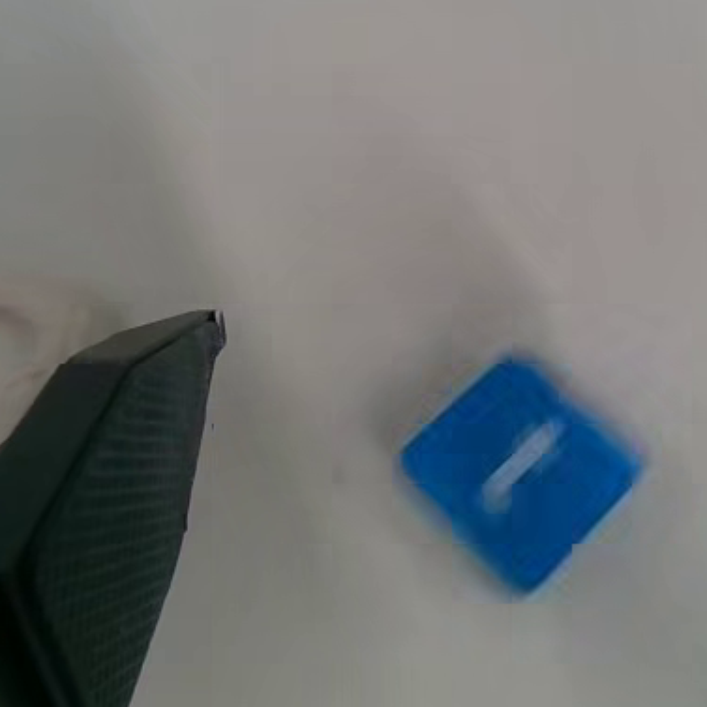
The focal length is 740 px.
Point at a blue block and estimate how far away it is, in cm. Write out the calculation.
Location: (516, 462)
Endpoints: (452, 405), (586, 533)
Size in pixels = sqrt((586 - 452)^2 + (533 - 405)^2) = 185 px
True size: about 3.1 cm
Distance from the camera = focal length * true size / size in pixels = 740 * 3.1 / 185 = 12.4 cm
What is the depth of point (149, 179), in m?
0.164
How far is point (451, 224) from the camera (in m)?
0.160
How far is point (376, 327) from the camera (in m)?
0.148
